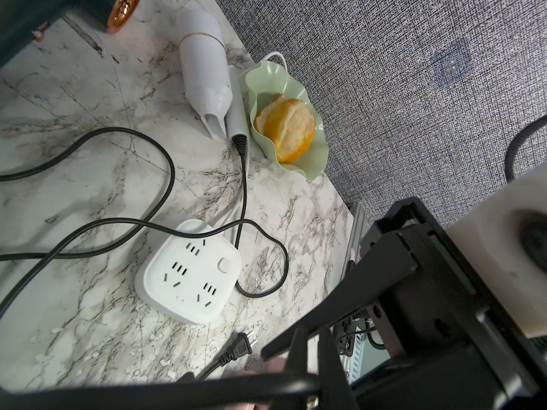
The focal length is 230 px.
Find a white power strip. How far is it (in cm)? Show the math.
Position in the image: (185, 279)
Opposite edges: (155, 252), (228, 295)
Span in pixels = sqrt((228 - 155)**2 + (295 - 252)**2) = 85 px
True span ~ 9.6 cm
Depth = focal length * true span / span in pixels = 230 * 9.6 / 85 = 26.0 cm
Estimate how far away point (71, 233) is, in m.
0.20
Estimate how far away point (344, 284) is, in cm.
10.8
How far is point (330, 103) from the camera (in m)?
0.58
